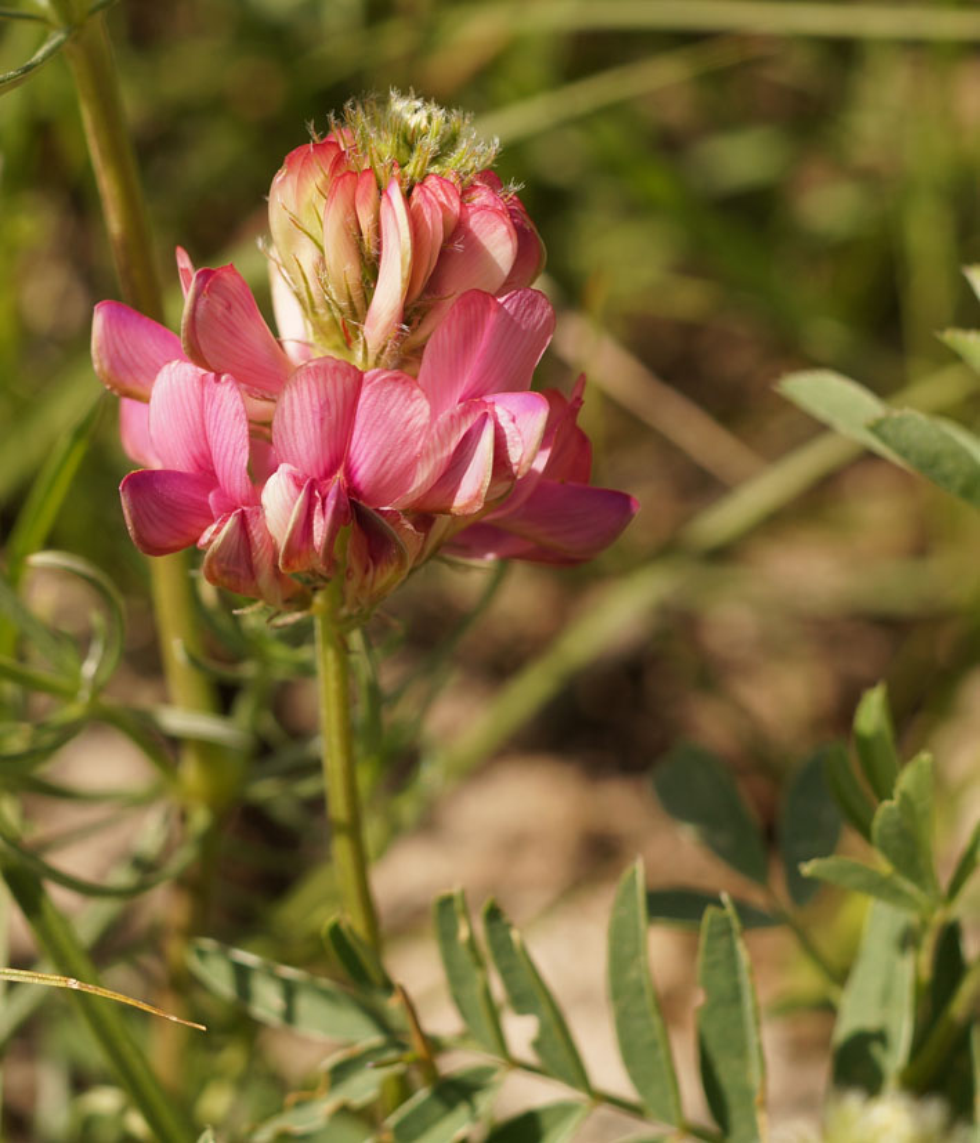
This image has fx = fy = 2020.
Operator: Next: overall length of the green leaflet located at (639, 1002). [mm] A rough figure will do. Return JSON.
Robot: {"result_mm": 19}
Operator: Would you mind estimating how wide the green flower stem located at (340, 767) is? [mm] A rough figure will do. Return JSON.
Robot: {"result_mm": 2}
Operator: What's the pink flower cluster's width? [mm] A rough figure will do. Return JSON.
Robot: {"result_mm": 29}
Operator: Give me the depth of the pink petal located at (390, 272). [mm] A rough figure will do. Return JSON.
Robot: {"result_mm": 130}
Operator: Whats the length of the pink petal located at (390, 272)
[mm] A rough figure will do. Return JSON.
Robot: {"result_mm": 12}
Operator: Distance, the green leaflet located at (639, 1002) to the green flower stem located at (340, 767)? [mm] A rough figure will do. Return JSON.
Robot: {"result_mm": 28}
